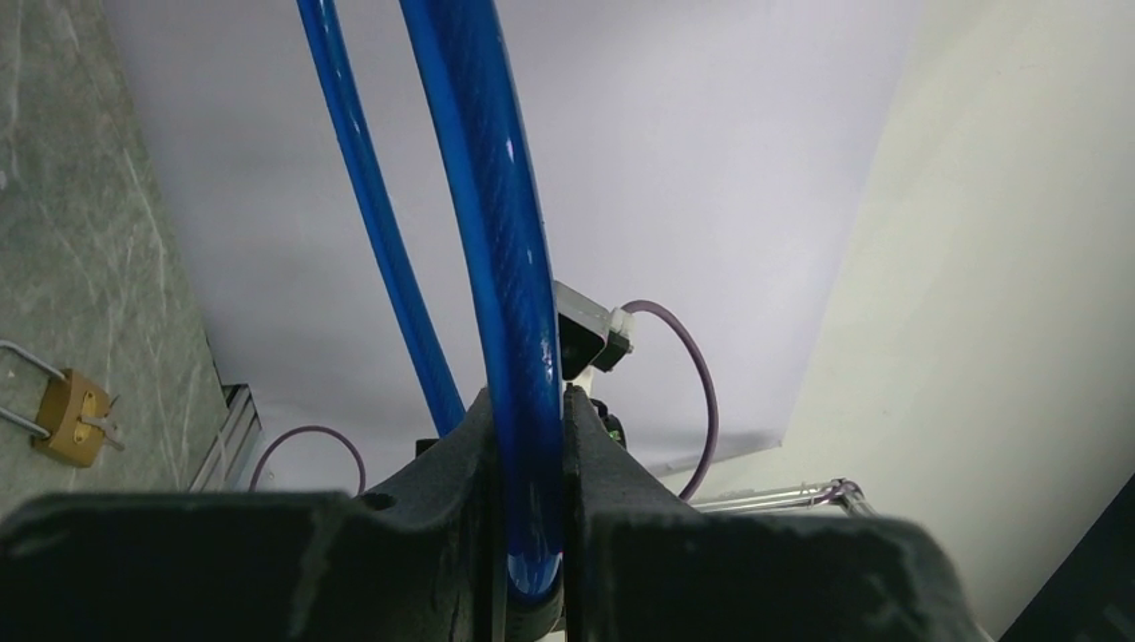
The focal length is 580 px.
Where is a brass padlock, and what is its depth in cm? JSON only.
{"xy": [72, 415], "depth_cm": 38.7}
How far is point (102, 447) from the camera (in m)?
0.441
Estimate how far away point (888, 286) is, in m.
1.010
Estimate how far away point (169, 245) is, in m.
0.569
